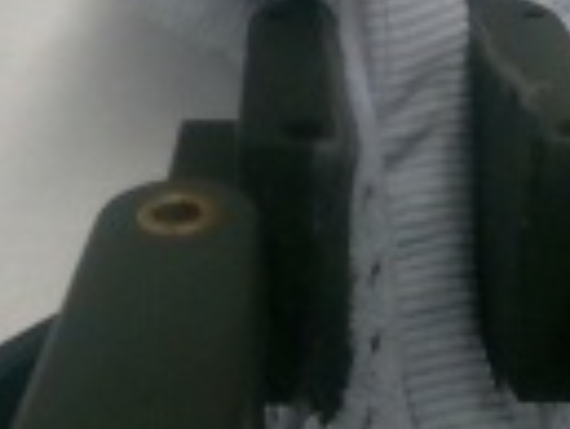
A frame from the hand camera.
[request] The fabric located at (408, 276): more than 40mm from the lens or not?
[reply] yes
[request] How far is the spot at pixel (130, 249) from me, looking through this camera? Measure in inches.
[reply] 2.9in
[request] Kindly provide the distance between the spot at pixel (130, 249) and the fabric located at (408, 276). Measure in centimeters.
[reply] 3.3cm
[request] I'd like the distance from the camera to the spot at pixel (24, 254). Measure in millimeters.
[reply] 114mm
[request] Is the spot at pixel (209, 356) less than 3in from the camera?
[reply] yes
